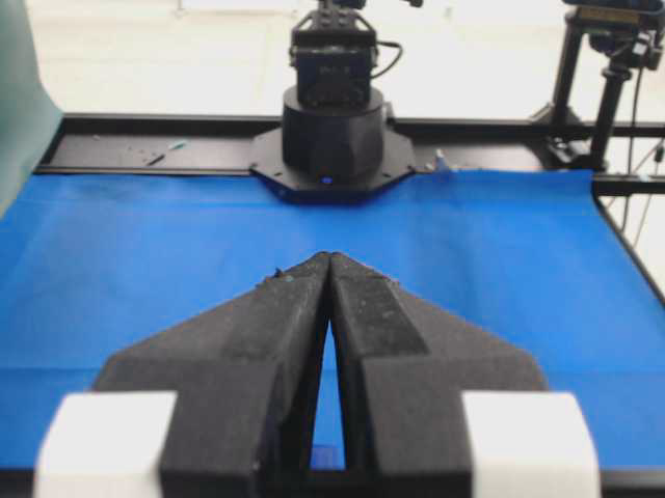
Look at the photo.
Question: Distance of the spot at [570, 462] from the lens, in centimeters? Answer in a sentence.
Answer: Looking through the camera, the spot at [570, 462] is about 8.6 centimeters away.

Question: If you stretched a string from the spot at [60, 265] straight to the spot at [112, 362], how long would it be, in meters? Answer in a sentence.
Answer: Between the spot at [60, 265] and the spot at [112, 362], the distance is 0.605 meters.

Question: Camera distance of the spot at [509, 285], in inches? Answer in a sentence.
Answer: From the viewpoint of this photo, the spot at [509, 285] is 24.8 inches away.

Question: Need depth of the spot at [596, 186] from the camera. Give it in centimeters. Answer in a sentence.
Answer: From the viewpoint of this photo, the spot at [596, 186] is 78.7 centimeters away.

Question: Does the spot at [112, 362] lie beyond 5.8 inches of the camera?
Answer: no

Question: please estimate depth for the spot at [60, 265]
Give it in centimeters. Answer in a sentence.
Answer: The camera sees the spot at [60, 265] at a depth of 65.4 centimeters.

